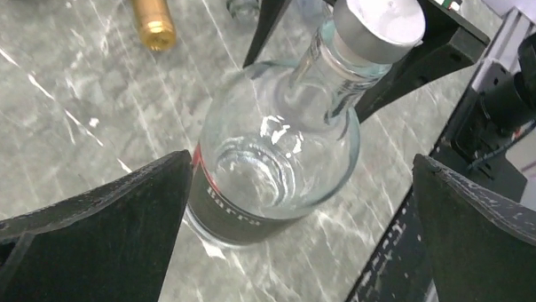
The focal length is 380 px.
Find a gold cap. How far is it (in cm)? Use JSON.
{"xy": [156, 32], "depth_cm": 30.2}
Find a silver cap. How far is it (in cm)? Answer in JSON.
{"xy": [379, 17], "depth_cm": 13.3}
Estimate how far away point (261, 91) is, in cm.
19.5
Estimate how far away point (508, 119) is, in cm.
47.6
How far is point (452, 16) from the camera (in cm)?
20.9
